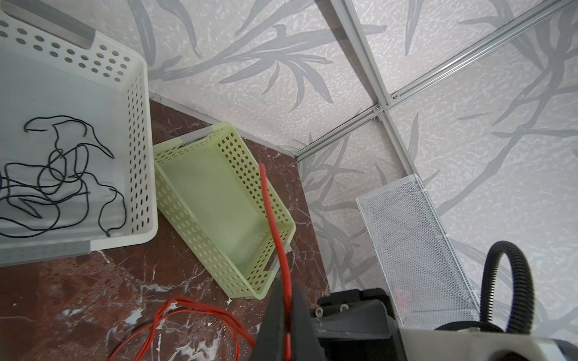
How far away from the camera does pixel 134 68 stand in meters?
0.35

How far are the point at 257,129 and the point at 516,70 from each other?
74.1 centimetres

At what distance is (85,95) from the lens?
32.5cm

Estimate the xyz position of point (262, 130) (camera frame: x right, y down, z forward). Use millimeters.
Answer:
(-89, -159, 695)

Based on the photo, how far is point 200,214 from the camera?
410 millimetres

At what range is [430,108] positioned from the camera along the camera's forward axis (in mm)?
648

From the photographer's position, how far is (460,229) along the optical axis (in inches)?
22.53

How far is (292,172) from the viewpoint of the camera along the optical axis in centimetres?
77.6

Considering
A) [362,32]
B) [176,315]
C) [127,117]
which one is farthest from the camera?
[362,32]

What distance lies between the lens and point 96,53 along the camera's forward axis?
313mm

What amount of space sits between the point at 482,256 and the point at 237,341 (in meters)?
0.64

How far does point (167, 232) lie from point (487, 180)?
78.6 centimetres

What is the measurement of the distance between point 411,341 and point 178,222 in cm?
34.0

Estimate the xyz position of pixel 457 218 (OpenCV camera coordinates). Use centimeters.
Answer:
(48.6, 10.5, 57.9)

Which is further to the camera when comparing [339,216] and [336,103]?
[339,216]

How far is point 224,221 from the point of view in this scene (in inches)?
17.61

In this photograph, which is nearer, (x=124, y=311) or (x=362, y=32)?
(x=124, y=311)

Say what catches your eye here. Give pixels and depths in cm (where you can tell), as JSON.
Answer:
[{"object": "white basket", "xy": [137, 155], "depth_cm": 30.8}, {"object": "green basket", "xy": [187, 199]}, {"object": "bench", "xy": [78, 297], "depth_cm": 24.5}]
